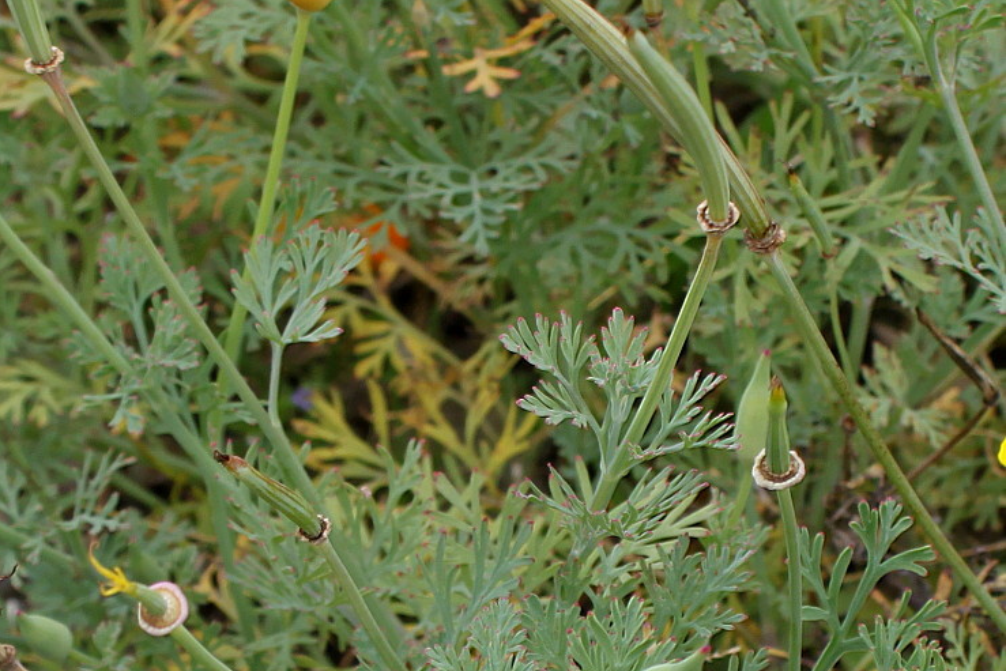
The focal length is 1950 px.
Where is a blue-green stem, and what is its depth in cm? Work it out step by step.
Pixel: (271, 174)
Edges: (214, 440), (308, 11)
Size in pixels = √((308 − 214)² + (440 − 11)²) = 439 px
Actual size ≈ 8.4 cm
Distance from the camera = focal length × actual size ÷ size in pixels = 1950 × 8.4 ÷ 439 = 37.3 cm
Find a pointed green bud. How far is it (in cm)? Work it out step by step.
Pixel: (753, 413)
Edges: (745, 464), (764, 351)
Size in pixels = √((764 − 745)² + (464 − 351)²) = 115 px
Actual size ≈ 1.9 cm
Distance from the camera = focal length × actual size ÷ size in pixels = 1950 × 1.9 ÷ 115 = 32.2 cm
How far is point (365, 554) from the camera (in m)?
0.406
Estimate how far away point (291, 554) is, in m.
0.401
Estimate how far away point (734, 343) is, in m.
0.439
